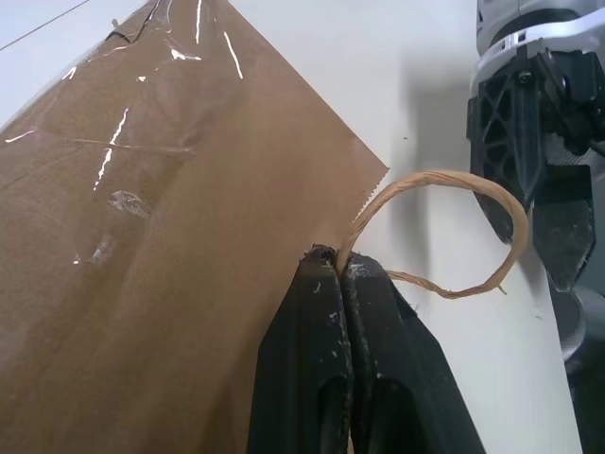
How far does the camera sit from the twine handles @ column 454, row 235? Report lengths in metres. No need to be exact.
0.22
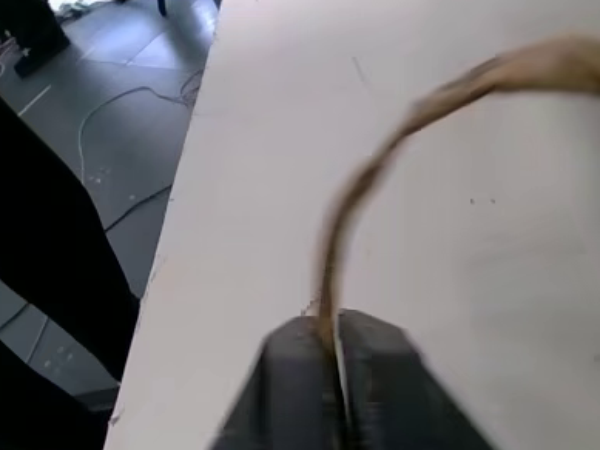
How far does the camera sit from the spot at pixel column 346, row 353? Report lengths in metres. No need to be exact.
0.08
